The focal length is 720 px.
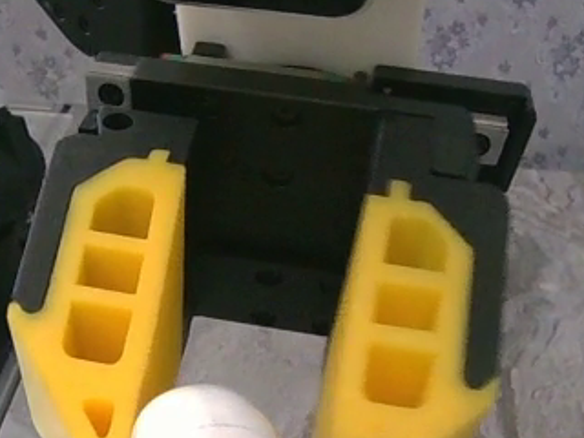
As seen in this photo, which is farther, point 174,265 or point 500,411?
point 500,411

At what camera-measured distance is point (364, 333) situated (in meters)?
0.120

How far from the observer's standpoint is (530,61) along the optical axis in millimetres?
735

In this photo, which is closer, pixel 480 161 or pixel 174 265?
pixel 174 265

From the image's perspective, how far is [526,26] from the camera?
71.6cm

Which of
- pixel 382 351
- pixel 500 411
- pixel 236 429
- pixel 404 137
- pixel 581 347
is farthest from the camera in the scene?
pixel 581 347

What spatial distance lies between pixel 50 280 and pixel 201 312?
0.200 ft

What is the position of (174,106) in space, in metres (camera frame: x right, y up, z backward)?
(-0.025, 0.023, -0.152)

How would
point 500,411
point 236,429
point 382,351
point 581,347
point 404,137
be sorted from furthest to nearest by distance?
point 581,347
point 500,411
point 404,137
point 382,351
point 236,429

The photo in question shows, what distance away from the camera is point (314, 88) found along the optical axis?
15.4 cm

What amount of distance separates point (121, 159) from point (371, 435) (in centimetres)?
7.0

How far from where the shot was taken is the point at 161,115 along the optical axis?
0.147 m

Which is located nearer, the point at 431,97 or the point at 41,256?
the point at 41,256

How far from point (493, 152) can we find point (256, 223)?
54 mm

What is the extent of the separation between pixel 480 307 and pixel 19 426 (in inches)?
15.12

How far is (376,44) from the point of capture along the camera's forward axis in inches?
6.37

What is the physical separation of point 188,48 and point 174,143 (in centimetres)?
3.3

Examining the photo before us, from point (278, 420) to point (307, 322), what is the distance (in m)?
0.295

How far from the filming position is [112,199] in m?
0.132

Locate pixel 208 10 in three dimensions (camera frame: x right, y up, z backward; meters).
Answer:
(-0.018, 0.045, -0.158)

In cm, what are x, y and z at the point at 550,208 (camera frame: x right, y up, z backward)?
(23.3, 0.7, -68.3)

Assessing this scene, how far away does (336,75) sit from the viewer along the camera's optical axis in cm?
16.6

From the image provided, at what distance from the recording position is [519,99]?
6.35 inches
